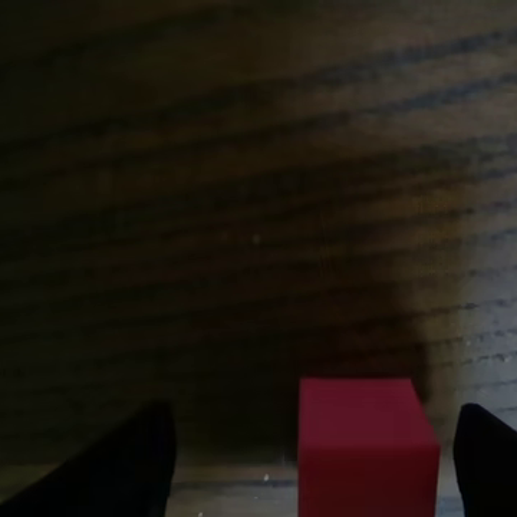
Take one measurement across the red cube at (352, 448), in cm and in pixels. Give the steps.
True span ≈ 2.3 cm
Opposite edges: (299, 448), (438, 448)
Span in pixels = 438 - 299 = 139 px
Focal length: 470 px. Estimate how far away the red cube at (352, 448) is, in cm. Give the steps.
Depth = focal length · true span / span in pixels = 470 · 2.3 / 139 = 7.8 cm
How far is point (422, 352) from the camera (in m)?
0.11
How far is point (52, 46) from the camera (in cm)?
9.3
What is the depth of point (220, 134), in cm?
9.6
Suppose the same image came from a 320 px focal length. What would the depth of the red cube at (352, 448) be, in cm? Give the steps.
Depth = focal length · true span / span in pixels = 320 · 2.3 / 139 = 5.3 cm
